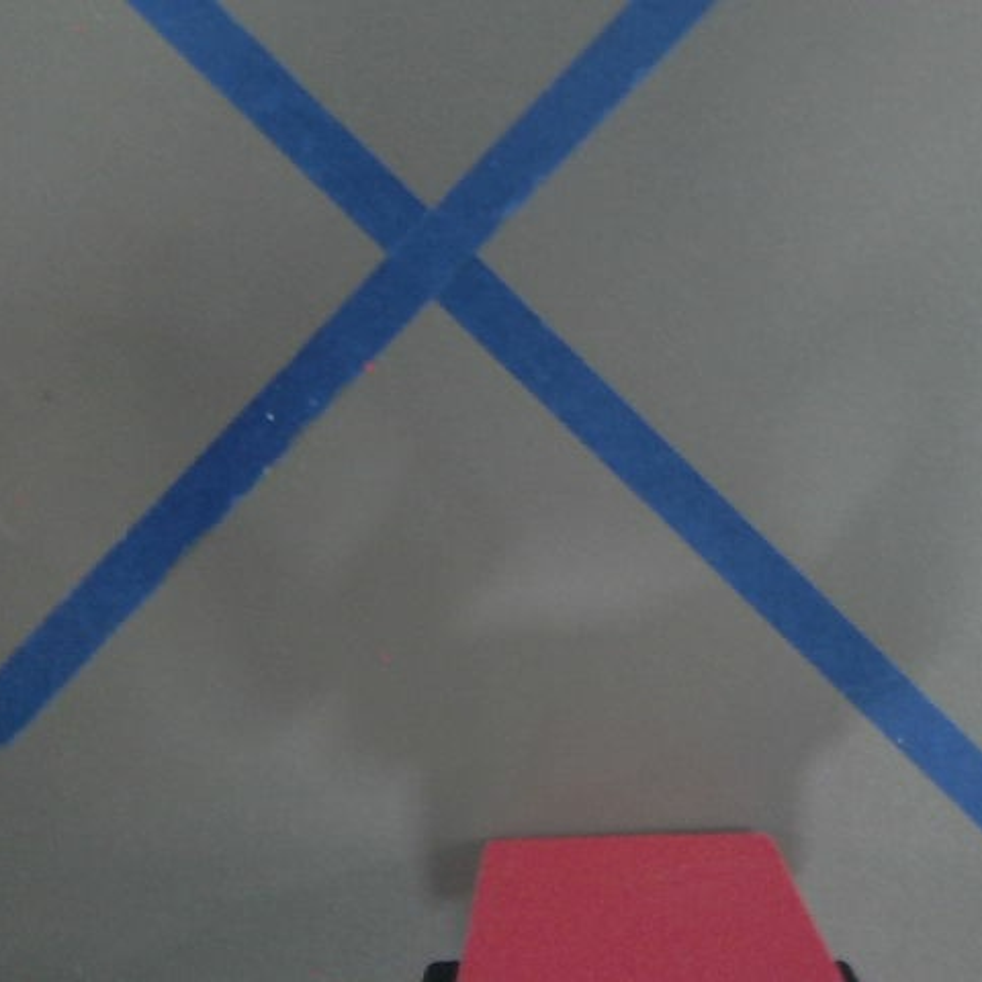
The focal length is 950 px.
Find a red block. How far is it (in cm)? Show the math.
Location: (614, 909)
Opposite edges: (475, 907), (805, 907)
Size in the image = 805 − 475 = 330 px
True size ≈ 5.0 cm
Distance = focal length × true size / size in the image = 950 × 5.0 / 330 = 14.4 cm
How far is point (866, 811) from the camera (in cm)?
17.1
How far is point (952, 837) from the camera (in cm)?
17.2
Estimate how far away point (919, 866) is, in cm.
17.2
